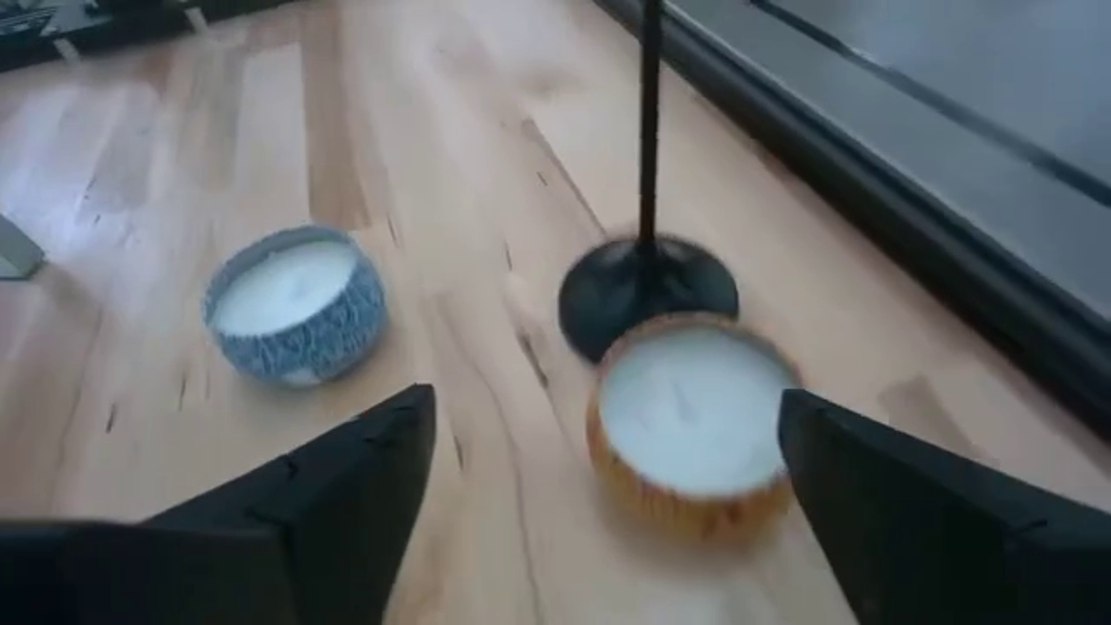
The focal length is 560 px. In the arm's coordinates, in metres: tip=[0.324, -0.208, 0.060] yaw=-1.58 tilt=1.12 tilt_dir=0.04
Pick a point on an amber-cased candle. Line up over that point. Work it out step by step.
Amber-cased candle: pixel (696, 417)
Where the gripper would land: (621, 547)
Gap right in the image ≈ 0.024 m
Gap up in the image ≈ 0.026 m
Image right, in the arm's axes = (cos(yaw), sin(yaw)) = (cos(-1.58), sin(-1.58)) = (-0.009, -1.000)
Image up, in the arm's axes = (-sin(yaw), cos(yaw)) = (1.000, -0.009)
Move = gap right × image right + gap up × image up = 0.024 × (-0.009, -1.000) + 0.026 × (1.000, -0.009) = (0.026, -0.024) m
New position = tip + move = (0.324, -0.208) + (0.026, -0.024) = (0.350, -0.232) m
Length of the move = √(0.026² + (-0.024)²) = 0.035 m
Lined up before the move (within 0.02 m)? 0.035 ≥ 0.02, so no
